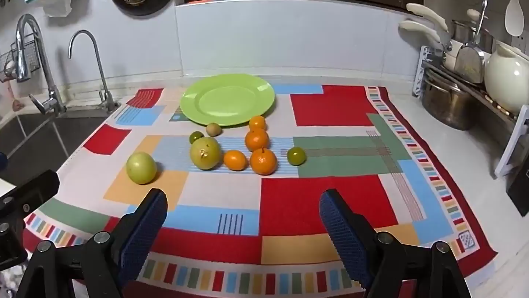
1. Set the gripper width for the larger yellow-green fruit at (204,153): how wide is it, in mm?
About 49 millimeters
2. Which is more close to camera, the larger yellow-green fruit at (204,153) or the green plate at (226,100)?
The larger yellow-green fruit
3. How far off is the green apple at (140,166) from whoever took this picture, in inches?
About 12.3 inches
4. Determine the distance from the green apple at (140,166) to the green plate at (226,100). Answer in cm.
About 28.8 centimeters
